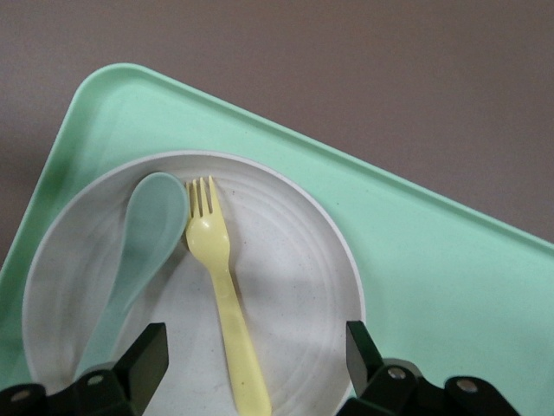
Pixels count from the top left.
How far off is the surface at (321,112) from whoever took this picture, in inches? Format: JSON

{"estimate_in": 8.7}

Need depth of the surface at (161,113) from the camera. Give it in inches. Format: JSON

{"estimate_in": 8.5}

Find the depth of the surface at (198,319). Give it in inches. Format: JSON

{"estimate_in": 8.5}

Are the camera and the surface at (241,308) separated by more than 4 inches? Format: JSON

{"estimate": true}

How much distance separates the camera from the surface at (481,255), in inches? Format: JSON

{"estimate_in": 8.6}

